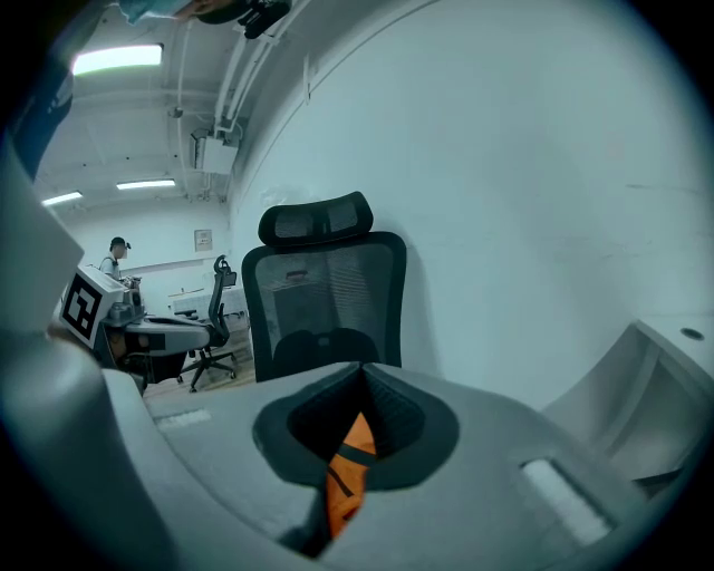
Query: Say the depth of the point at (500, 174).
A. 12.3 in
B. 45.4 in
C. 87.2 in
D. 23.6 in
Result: A
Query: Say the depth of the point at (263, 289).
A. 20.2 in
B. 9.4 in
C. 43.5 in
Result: A
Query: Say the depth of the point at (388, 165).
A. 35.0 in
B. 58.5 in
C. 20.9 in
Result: C
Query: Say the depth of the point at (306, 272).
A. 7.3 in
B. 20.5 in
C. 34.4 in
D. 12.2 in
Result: B
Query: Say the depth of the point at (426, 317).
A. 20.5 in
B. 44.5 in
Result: A
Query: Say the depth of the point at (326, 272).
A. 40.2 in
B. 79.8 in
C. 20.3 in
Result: C
